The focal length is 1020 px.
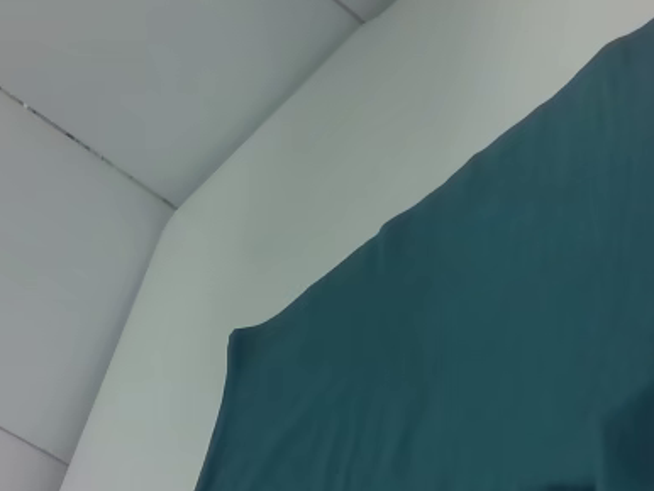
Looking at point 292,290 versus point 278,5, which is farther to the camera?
point 278,5

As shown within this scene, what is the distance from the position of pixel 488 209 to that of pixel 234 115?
0.637m

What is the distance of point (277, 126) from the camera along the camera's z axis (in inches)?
45.64

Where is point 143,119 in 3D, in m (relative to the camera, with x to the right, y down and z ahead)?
(-0.223, -0.153, 1.241)

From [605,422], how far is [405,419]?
0.154 metres

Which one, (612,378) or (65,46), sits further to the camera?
(65,46)

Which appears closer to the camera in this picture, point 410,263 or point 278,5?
point 410,263

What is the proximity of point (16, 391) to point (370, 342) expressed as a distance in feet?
1.911

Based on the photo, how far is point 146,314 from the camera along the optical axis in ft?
3.835

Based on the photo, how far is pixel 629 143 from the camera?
540 mm

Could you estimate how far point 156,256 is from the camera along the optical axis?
128.9 cm

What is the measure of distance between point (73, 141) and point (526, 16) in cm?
71.2

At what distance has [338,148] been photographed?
0.932m

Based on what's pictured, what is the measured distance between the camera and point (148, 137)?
1.261 metres

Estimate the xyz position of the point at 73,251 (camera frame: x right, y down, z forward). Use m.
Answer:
(-0.306, 0.007, 1.224)

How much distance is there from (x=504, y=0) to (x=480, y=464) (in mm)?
434

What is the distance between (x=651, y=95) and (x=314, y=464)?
28.1 cm

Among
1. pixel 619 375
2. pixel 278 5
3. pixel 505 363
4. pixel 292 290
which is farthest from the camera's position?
pixel 278 5

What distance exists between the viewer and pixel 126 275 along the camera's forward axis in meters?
1.258

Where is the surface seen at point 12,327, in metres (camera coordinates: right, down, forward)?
(-0.351, 0.092, 1.127)

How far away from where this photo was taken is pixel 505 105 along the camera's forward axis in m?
0.688

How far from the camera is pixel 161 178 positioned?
51.53 inches

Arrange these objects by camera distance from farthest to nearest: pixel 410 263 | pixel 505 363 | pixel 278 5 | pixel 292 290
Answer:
pixel 278 5, pixel 292 290, pixel 410 263, pixel 505 363
